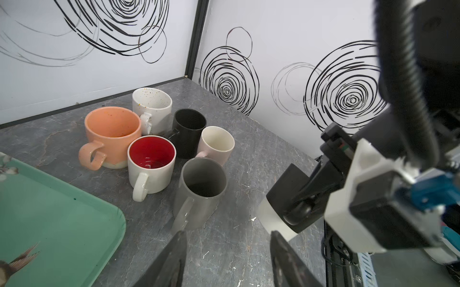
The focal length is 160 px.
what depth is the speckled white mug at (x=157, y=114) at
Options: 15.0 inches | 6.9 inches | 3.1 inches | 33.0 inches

15.0 inches

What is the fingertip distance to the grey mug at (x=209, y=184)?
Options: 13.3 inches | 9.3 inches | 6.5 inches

9.3 inches

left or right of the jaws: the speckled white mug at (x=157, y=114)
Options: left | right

left

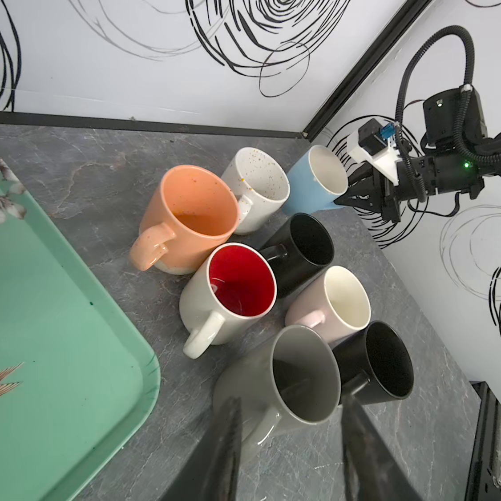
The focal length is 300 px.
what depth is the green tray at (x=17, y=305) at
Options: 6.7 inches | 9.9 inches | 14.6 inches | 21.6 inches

9.9 inches

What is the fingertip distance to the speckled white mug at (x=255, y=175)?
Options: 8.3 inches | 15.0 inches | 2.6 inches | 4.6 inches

15.0 inches

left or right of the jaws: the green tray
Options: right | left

left

